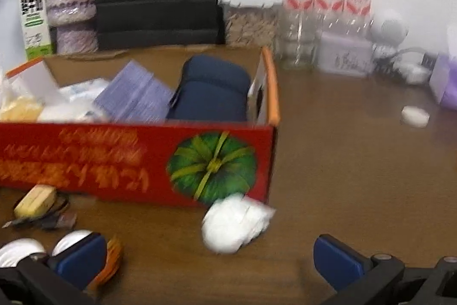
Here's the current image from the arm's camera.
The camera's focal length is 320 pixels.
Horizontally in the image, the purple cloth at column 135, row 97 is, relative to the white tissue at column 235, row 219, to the left.
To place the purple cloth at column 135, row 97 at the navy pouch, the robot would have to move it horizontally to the right in the image.
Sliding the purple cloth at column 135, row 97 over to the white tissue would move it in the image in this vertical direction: down.
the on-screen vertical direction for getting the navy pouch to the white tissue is down
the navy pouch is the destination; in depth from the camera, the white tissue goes farther
